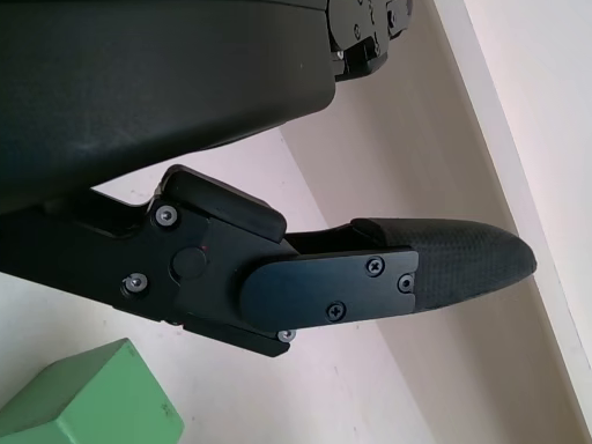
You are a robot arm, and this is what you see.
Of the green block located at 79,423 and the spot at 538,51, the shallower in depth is the green block located at 79,423.
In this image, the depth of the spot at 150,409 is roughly seventeen centimetres.
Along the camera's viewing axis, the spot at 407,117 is fifty-two centimetres out.
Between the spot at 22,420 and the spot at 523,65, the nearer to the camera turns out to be the spot at 22,420.
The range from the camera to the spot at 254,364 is thirty centimetres.
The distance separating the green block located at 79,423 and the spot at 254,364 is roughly seventeen centimetres.
